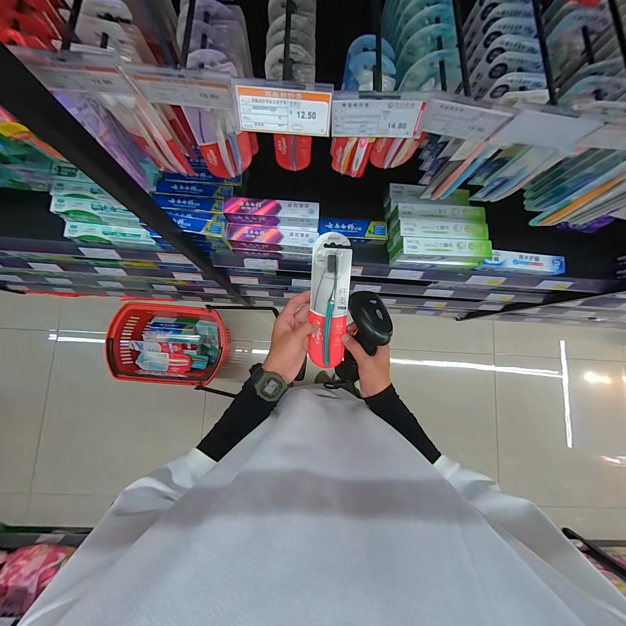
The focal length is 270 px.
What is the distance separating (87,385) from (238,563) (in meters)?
1.786

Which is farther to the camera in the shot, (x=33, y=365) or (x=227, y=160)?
(x=33, y=365)

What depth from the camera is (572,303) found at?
103.2 centimetres

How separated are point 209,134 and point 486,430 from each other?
182.7cm

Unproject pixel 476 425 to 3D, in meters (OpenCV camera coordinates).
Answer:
(0.924, 0.634, 1.536)

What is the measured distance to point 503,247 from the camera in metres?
1.082

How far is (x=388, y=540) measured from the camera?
0.215m

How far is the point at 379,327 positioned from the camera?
42.2 cm

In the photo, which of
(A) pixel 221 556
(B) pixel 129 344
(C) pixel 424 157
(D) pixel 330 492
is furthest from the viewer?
(B) pixel 129 344

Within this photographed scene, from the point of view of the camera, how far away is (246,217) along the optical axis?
0.632 m

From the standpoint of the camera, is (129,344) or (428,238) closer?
(428,238)

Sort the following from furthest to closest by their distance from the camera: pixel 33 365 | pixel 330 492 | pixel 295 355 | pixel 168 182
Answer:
pixel 33 365 → pixel 168 182 → pixel 295 355 → pixel 330 492

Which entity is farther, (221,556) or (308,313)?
(308,313)

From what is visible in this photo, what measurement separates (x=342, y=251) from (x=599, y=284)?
867 millimetres

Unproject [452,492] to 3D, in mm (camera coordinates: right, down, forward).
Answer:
(145, 186, 281)

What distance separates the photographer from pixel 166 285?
1.129 metres

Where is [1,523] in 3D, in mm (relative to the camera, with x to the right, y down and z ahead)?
(-1482, 1001, 1293)

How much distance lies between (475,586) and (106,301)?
2.011 meters

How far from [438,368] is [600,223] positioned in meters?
1.042

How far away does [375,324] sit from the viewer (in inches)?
16.65

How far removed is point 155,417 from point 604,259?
2.263 metres

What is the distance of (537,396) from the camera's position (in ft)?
5.516

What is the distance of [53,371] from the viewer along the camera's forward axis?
1371 millimetres
